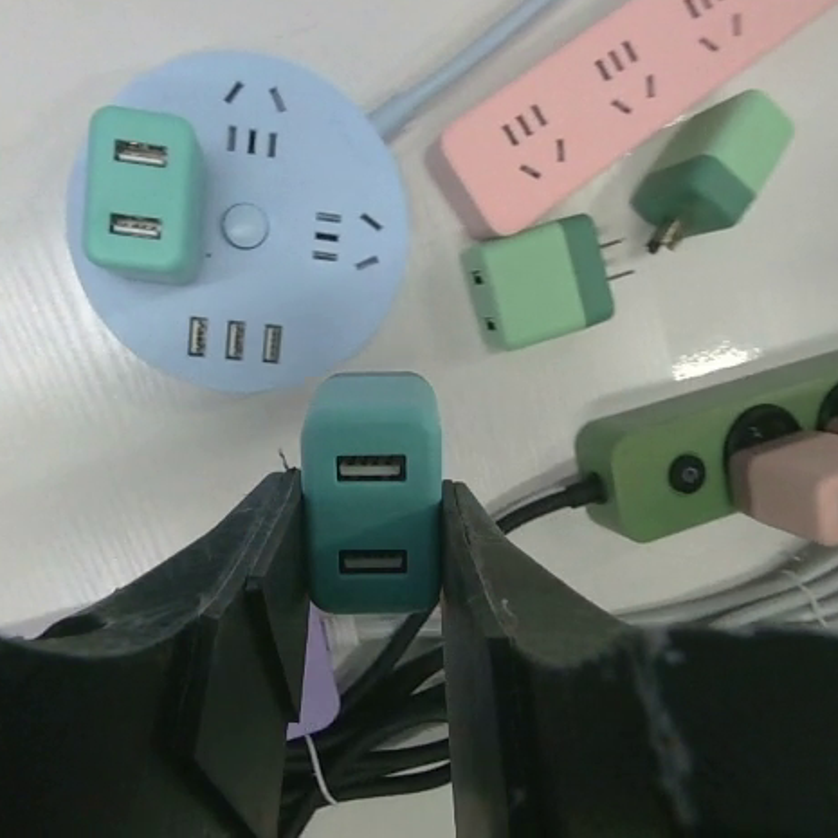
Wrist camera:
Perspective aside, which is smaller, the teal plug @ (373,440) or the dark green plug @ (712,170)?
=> the teal plug
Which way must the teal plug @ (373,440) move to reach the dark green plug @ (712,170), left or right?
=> right
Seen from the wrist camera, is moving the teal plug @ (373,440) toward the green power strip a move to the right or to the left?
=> right
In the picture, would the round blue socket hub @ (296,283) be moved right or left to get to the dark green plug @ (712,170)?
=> right
